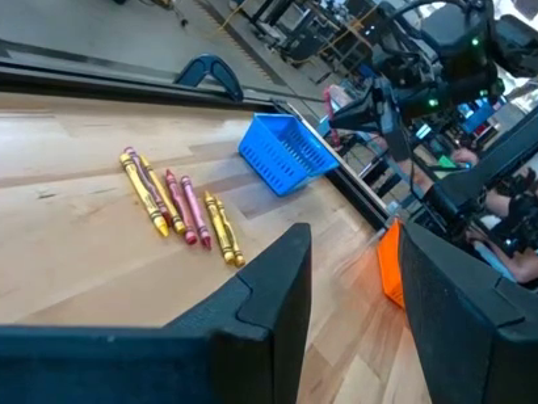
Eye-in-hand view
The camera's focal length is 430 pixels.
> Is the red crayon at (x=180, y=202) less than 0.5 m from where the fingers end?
Yes
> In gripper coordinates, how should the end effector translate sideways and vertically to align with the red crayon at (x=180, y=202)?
0.141 m to the left; 0.104 m down
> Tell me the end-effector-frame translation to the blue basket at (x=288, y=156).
0.055 m to the left; 0.114 m down; 0.426 m forward
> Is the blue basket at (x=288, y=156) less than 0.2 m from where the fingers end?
No
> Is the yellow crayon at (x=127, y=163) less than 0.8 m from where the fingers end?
Yes
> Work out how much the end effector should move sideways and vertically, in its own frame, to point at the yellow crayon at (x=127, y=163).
0.184 m to the left; 0.066 m down
